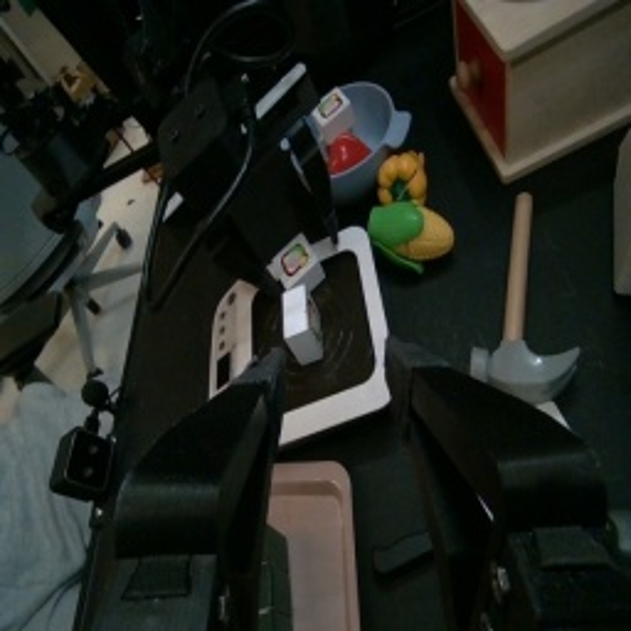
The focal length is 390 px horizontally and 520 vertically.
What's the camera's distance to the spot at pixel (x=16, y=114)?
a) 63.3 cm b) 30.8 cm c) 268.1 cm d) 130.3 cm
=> a
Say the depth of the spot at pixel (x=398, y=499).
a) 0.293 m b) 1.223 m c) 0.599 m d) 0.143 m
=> a
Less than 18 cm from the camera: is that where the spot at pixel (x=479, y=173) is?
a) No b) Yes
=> a
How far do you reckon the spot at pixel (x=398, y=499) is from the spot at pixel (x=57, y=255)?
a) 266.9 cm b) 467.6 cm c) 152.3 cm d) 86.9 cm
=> c
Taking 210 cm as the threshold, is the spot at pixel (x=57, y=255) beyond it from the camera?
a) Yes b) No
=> b
